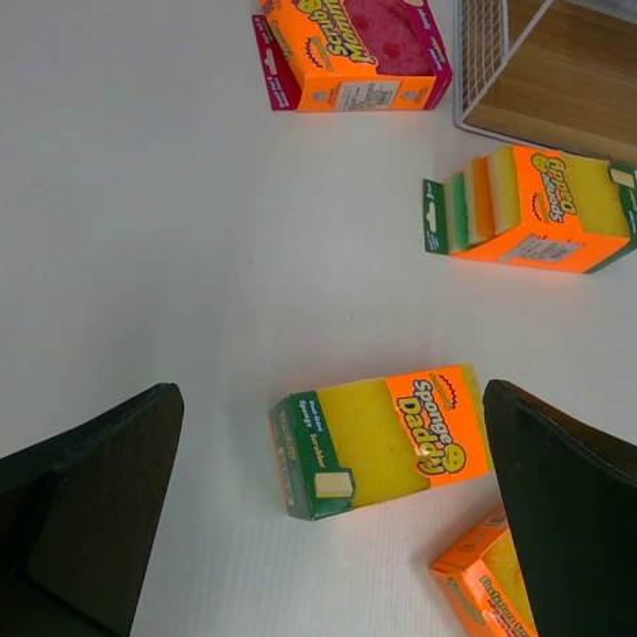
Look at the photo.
Which sideways direction, as seen in the image, moves the gripper toward the orange-green pack at (373,441)? Answer: right
in this photo, which way does the yellow-and-orange pack at (479,579) have to slide to end up at the orange-green pack at (373,441): right or left? Answer: left
To get to the yellow-and-orange pack at (479,579), does the orange-green pack at (373,441) need to travel up or down in the frame? Answer: down
